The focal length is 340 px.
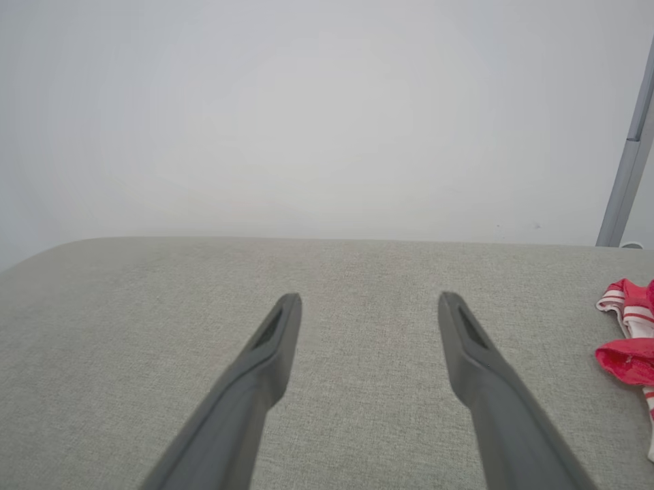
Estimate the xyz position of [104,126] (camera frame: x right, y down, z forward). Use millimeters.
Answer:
(-431, -232, 695)

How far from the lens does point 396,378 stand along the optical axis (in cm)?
25.1

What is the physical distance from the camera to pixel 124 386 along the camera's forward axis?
0.29 metres

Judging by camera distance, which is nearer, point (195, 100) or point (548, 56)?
point (548, 56)

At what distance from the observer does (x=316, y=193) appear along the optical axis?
65.1cm

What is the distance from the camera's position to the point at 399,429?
8.63 inches

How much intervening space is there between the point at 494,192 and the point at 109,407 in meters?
0.58

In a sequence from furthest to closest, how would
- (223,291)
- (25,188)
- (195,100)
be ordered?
1. (25,188)
2. (195,100)
3. (223,291)

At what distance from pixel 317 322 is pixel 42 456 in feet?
0.73

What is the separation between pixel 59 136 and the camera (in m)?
0.73

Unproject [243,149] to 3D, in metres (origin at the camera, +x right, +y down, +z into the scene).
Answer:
(-0.151, -0.177, 0.644)

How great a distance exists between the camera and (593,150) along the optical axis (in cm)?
47.8

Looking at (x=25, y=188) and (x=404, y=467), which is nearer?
(x=404, y=467)

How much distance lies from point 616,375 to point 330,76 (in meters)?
0.52

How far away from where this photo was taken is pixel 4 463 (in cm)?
25.7

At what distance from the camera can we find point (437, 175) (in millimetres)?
569

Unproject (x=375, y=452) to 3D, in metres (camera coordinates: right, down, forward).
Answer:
(0.031, 0.131, 0.211)

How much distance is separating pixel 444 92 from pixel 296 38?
9.49 inches

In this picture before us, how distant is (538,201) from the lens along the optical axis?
1.774ft

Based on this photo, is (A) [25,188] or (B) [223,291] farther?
(A) [25,188]

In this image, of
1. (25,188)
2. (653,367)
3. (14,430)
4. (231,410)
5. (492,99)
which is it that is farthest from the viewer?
(25,188)

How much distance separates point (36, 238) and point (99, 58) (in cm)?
54.0

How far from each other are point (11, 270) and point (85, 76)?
362 mm
